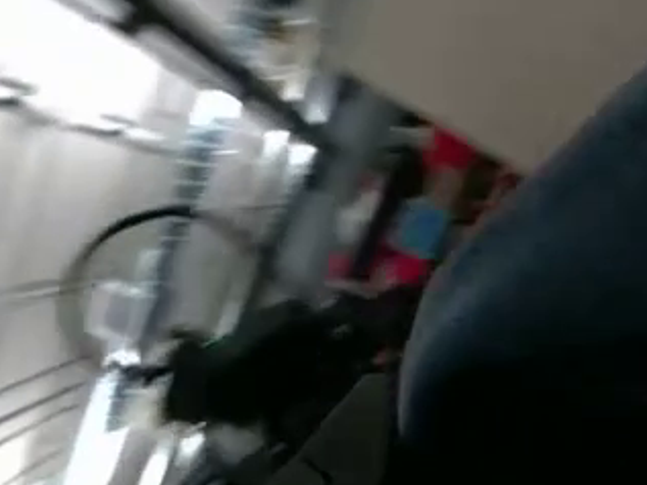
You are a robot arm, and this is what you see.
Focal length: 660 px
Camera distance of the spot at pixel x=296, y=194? Maybe 532.8 centimeters.
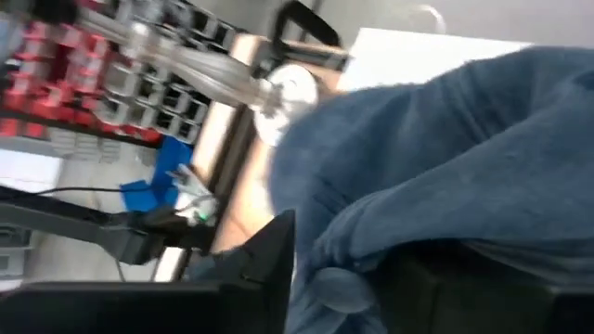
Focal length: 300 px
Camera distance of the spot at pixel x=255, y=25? Maybe 211.2 centimeters.
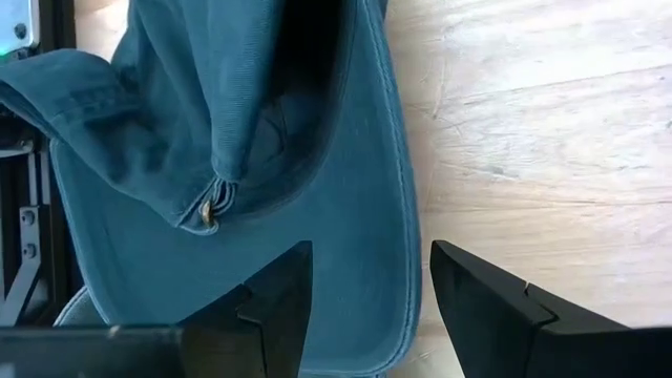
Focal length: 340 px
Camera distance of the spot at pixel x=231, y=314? Maybe 6.1 centimeters.
